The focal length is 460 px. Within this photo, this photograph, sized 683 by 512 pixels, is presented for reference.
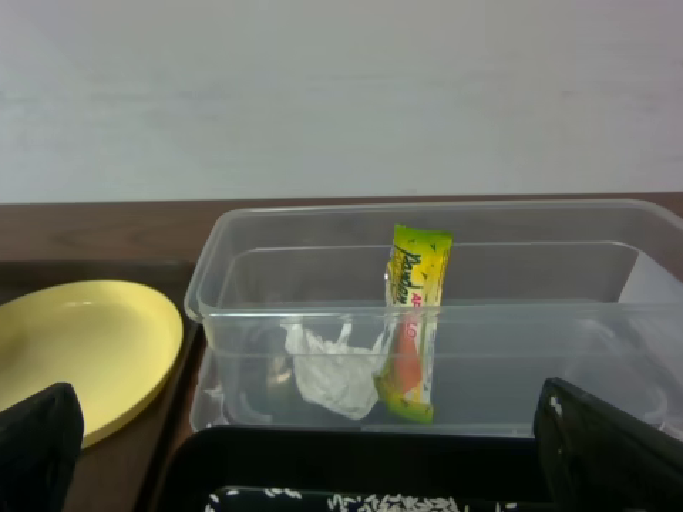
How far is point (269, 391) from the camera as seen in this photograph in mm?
272

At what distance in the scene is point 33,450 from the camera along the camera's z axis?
0.078 m

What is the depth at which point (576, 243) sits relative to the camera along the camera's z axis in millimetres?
365

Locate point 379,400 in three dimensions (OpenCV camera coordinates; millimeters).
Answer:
(22, 86, 277)

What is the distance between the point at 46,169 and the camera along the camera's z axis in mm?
586

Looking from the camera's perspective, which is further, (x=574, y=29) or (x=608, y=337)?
(x=574, y=29)

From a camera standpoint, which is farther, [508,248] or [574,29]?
[574,29]

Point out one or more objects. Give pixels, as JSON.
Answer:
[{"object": "clear tub", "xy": [531, 270]}]

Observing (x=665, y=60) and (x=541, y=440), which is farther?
(x=665, y=60)

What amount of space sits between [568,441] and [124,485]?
257mm

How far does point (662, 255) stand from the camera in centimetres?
33.3

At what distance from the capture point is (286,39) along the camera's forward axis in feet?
1.712

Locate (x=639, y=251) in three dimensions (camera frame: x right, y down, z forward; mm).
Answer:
(214, -4, 352)

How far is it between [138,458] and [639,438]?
27.7 cm

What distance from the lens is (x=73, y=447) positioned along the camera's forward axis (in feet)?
0.300

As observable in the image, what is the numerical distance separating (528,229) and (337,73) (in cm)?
30.4

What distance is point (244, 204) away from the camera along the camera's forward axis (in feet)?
1.982

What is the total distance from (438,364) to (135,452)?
0.626 feet
